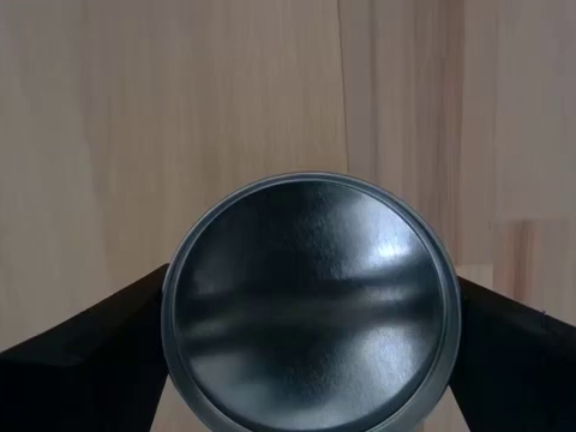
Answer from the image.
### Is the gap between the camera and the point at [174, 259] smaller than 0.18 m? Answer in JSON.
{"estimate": true}

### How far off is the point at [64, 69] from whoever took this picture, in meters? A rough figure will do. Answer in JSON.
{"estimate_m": 0.18}

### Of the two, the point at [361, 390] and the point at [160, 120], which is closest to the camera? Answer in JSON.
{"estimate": "point at [361, 390]"}

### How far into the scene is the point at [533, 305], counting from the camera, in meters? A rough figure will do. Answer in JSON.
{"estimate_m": 0.25}

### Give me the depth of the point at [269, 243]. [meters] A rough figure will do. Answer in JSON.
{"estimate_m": 0.09}

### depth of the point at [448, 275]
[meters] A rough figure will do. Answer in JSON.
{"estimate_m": 0.09}

